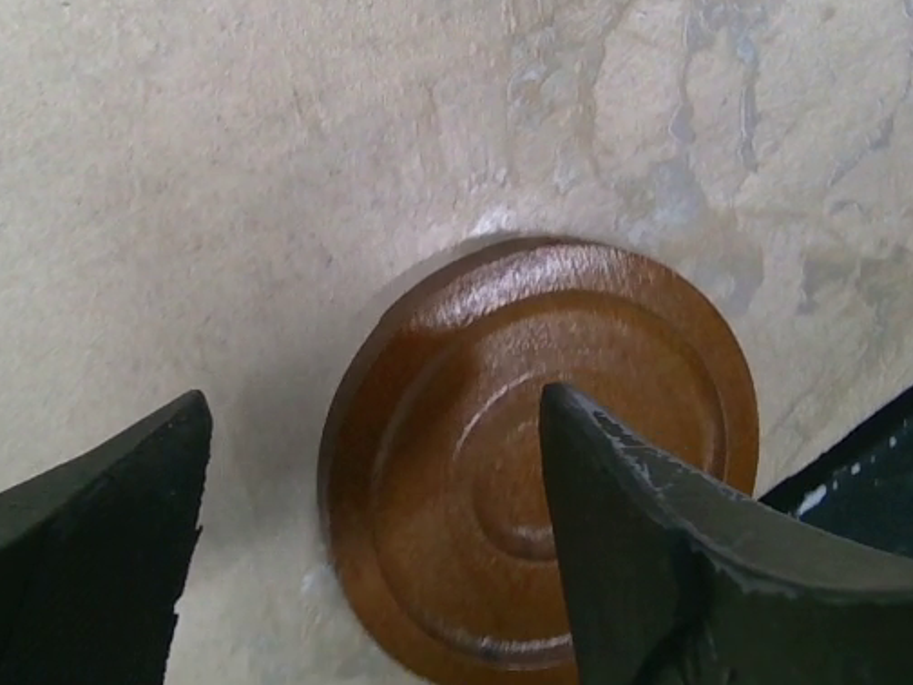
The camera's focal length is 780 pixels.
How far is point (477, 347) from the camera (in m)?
0.171
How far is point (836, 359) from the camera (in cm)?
21.2
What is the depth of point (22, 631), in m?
0.074
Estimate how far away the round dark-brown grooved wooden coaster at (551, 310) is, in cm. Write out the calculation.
Real span ≈ 10.7 cm
Opposite edges: (367, 626), (679, 278)
Span in pixels = √((679 − 367)² + (626 − 278)²) = 467 px
Depth = focal length × real span / span in pixels = 780 × 10.7 / 467 = 17.9 cm
